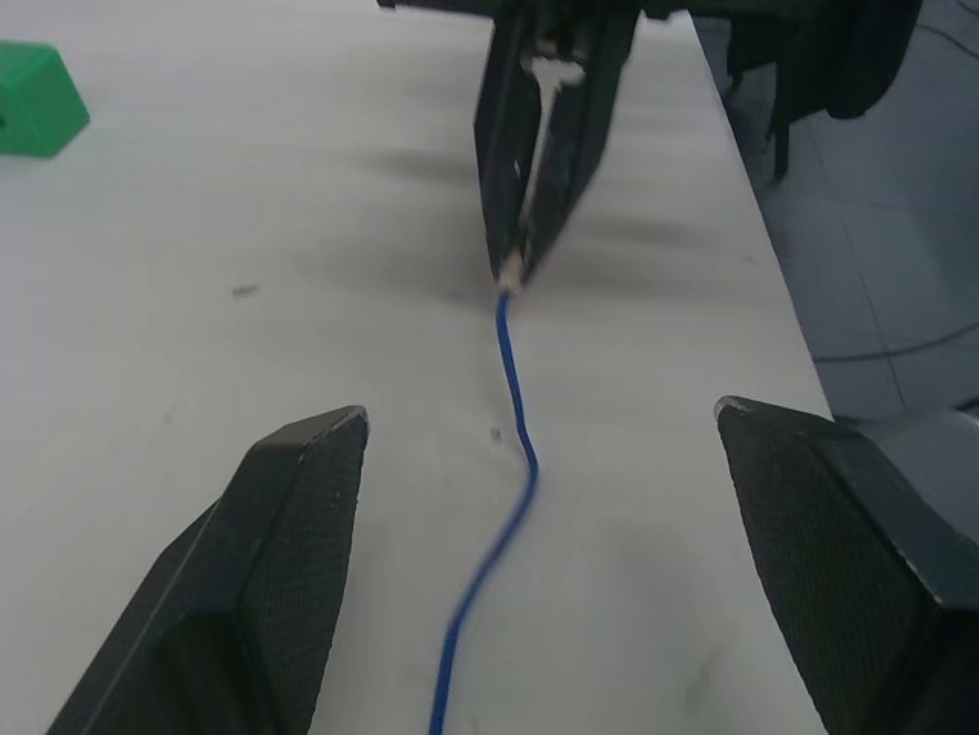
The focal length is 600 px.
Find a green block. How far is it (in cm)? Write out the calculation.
Pixel: (42, 107)
Opposite edges: (44, 45), (44, 156)
Apparent size = 156 − 45 = 111 px
Actual size ≈ 4.1 cm
Depth = focal length × actual size / apparent size = 600 × 4.1 / 111 = 22.2 cm
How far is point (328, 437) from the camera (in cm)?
8.3
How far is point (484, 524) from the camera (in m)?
0.136
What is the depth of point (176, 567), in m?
0.063
